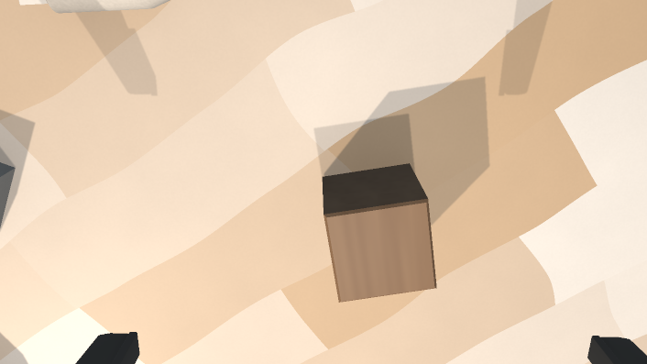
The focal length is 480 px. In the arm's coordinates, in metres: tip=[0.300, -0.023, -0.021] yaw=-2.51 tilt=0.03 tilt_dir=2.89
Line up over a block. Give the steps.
Block: pixel (378, 233)
Spot straight below the gripper: (352, 249)
Gap right in the image: about 0.007 m
Gap up in the image: about 0.005 m
Image right, in the arm's axes = (cos(yaw), sin(yaw)) = (cos(-2.51), sin(-2.51)) = (-0.807, -0.590)
Image up, in the arm's axes = (-sin(yaw), cos(yaw)) = (0.590, -0.807)
Move = gap right * image right + gap up * image up = 0.007 * (-0.807, -0.590) + 0.005 * (0.590, -0.807) = (-0.003, -0.008) m
Goal = tip + move = (0.300, -0.023) + (-0.003, -0.008) = (0.297, -0.031) m
Distance to move = sqrt((-0.003)^2 + (-0.008)^2) = 0.009 m
Lined up already (within 0.02 m)? 0.009 < 0.02, so yes
